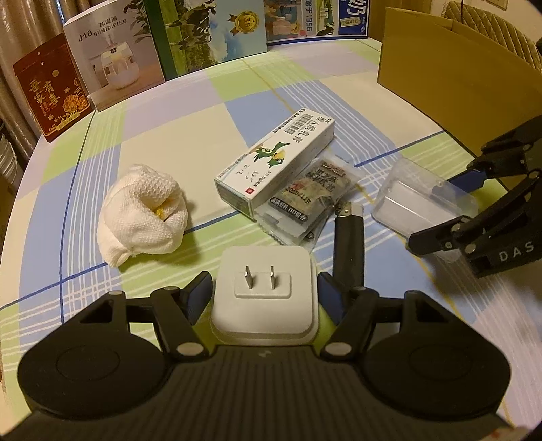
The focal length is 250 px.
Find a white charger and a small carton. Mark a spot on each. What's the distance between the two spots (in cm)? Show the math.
White charger: pixel (266, 294), depth: about 12.8 cm
Small carton: pixel (254, 176), depth: about 18.9 cm
Offset in the image plane: about 7.1 cm
Depth offset = 18.9 - 12.8 = 6.1 cm
Distance = sqrt(offset in the image plane^2 + depth offset^2) = sqrt(7.1^2 + 6.1^2) = 9.4 cm
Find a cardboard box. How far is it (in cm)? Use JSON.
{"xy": [452, 52], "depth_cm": 18.0}
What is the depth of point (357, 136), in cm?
25.1
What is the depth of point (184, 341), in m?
0.064
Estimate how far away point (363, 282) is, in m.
0.159
